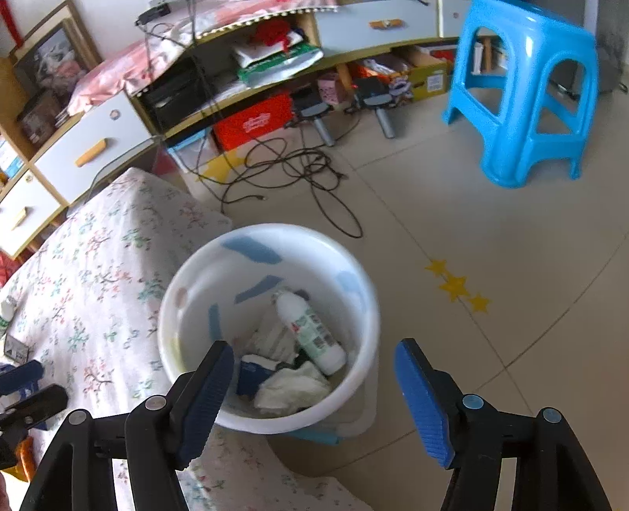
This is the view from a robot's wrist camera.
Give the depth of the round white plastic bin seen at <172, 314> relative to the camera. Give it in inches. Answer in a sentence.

The z-distance from the camera to the round white plastic bin seen at <172, 314> is 8.8 in.

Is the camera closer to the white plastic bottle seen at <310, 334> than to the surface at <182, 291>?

no

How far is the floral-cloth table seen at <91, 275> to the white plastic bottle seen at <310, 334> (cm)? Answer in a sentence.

Measured in 3D, the distance from the floral-cloth table seen at <91, 275> to the white plastic bottle seen at <310, 334> is 31.1 cm.

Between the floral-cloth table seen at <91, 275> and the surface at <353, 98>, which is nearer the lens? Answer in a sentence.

The nearer to the camera, of the surface at <353, 98> and the floral-cloth table seen at <91, 275>, is the floral-cloth table seen at <91, 275>.

